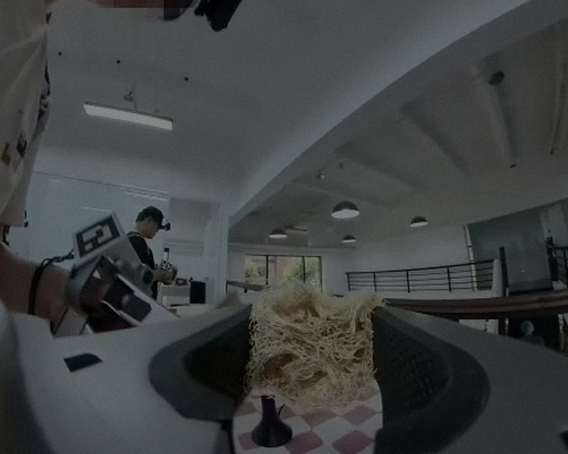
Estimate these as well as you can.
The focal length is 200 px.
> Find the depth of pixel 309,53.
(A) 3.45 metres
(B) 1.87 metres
B
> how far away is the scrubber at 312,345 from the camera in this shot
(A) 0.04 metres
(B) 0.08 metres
B
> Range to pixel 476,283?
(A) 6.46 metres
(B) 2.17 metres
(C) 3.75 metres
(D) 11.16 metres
C
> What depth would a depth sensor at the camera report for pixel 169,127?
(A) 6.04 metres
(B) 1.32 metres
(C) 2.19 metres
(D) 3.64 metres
C
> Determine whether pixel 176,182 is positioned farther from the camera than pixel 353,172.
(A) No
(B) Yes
A
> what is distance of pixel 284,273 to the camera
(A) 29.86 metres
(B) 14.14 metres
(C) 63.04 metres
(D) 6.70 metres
D
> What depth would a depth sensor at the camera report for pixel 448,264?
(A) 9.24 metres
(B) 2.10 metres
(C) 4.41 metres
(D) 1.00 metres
C
